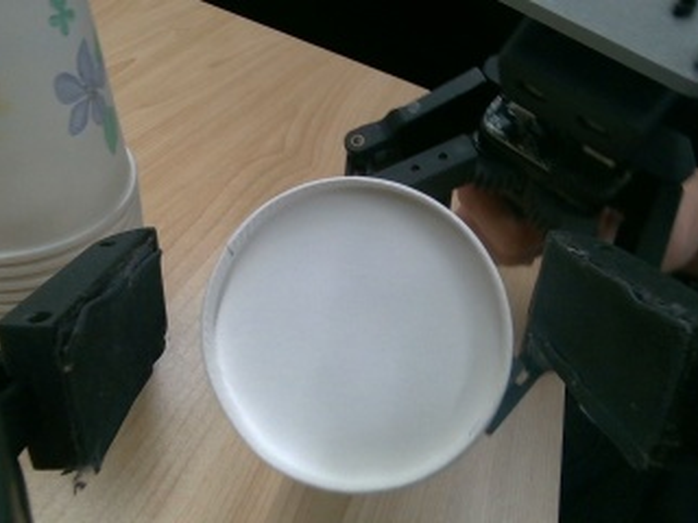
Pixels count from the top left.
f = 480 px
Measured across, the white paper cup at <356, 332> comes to 5.6 cm.
